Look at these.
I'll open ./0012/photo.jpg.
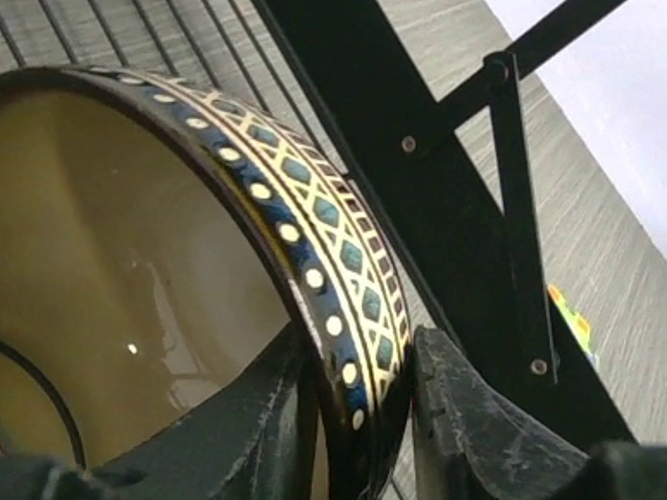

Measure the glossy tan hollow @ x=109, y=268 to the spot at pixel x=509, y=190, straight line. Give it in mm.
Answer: My estimate is 145 millimeters.
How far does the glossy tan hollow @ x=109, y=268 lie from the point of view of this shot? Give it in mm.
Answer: That's 174 millimeters.
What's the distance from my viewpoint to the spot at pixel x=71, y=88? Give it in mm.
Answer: Somewhere near 126 millimeters.
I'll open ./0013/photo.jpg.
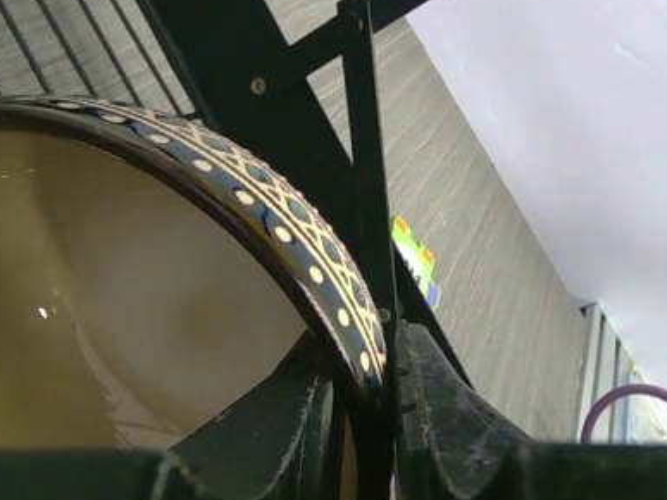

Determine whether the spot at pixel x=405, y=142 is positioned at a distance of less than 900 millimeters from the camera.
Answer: Yep.
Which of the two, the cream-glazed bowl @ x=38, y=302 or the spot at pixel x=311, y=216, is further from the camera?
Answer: That's the cream-glazed bowl @ x=38, y=302.
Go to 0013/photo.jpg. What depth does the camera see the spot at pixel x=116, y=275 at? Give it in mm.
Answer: It's 161 millimeters away.
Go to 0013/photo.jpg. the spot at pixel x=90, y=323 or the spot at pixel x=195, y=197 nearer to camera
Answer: The spot at pixel x=195, y=197 is in front.
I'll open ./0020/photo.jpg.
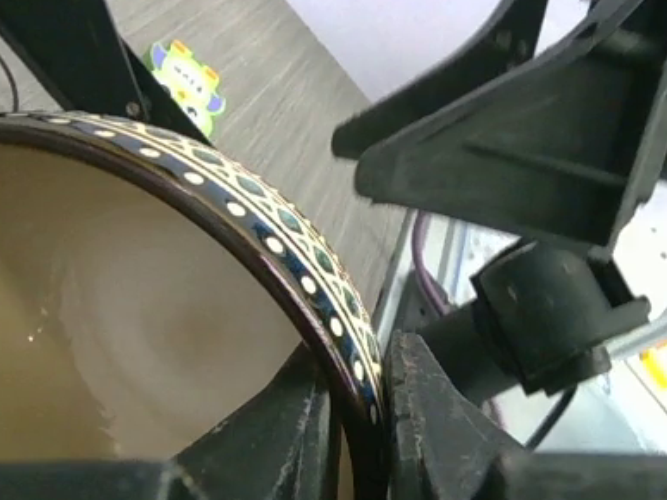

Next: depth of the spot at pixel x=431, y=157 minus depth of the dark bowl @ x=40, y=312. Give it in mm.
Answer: 60 millimeters, approximately.
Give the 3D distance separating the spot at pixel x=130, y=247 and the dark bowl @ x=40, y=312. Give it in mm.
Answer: It's about 26 millimeters.
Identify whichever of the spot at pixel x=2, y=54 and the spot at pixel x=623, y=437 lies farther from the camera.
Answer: The spot at pixel x=623, y=437 is further away.
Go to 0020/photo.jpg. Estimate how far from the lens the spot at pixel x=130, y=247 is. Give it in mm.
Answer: The spot at pixel x=130, y=247 sits about 154 millimeters away.
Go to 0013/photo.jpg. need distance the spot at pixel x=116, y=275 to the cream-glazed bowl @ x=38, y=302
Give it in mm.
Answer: Approximately 18 millimeters.
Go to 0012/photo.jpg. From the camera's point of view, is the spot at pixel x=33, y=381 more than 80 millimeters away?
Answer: Yep.
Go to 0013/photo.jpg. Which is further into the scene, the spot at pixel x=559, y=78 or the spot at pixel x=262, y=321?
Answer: the spot at pixel x=559, y=78
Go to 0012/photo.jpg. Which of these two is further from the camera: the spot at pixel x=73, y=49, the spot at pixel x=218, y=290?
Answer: Probably the spot at pixel x=73, y=49.
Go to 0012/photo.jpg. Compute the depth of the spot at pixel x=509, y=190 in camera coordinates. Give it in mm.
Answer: Around 260 millimeters.
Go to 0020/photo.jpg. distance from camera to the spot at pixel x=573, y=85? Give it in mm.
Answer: That's 216 millimeters.
